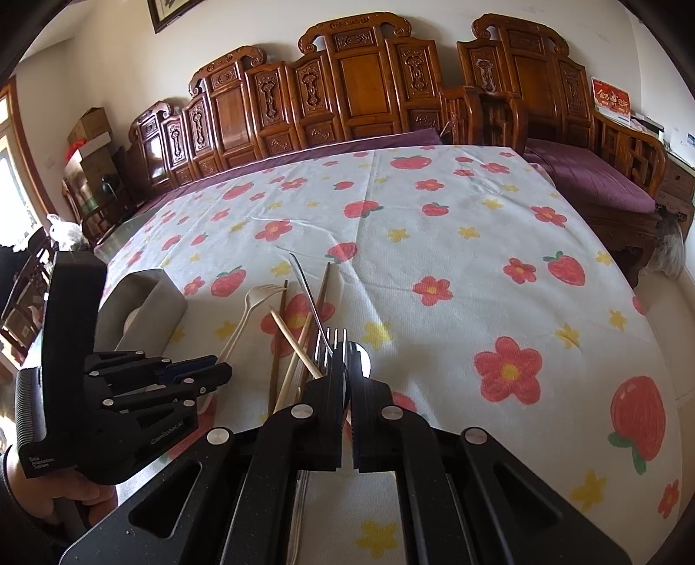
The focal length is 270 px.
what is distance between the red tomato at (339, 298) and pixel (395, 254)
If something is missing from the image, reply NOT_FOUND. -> NOT_FOUND
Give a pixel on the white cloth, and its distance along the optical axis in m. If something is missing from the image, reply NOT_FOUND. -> (456, 260), 0.248 meters
